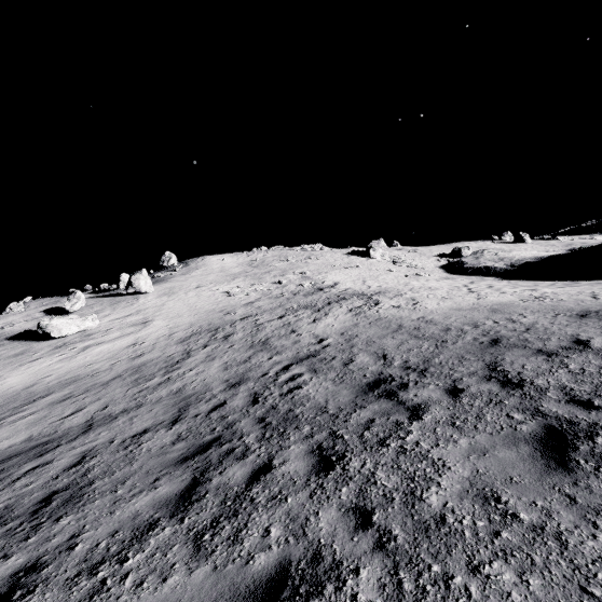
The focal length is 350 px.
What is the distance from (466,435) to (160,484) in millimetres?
4978

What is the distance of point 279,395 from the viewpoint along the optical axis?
916cm

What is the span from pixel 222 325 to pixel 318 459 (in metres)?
16.0

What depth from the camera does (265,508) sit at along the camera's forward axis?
4484mm

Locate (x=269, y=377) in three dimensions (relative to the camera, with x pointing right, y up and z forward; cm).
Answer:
(-102, -242, 1091)

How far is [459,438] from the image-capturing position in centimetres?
528

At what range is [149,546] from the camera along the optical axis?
13.8 feet

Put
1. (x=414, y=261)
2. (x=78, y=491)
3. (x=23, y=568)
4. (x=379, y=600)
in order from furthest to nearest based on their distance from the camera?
(x=414, y=261) > (x=78, y=491) > (x=23, y=568) > (x=379, y=600)

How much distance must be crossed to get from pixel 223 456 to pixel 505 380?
18.8 feet

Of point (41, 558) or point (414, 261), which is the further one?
point (414, 261)

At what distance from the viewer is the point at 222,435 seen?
736cm

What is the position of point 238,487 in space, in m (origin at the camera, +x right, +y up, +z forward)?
(-0.93, -2.78, 5.15)

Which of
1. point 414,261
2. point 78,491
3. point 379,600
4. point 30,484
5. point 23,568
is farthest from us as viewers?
point 414,261

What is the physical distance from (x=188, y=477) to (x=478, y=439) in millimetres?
4628

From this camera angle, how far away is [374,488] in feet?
14.6

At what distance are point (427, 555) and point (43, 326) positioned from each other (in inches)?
1050

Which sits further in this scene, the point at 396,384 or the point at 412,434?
the point at 396,384

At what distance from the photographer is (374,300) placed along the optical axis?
21.3 m

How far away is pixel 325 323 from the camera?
1709cm

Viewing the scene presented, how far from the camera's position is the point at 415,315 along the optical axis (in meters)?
15.8

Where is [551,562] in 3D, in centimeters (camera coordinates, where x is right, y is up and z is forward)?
(210, -219, 300)

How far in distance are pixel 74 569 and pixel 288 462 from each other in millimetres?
2990

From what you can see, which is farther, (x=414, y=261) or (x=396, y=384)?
(x=414, y=261)
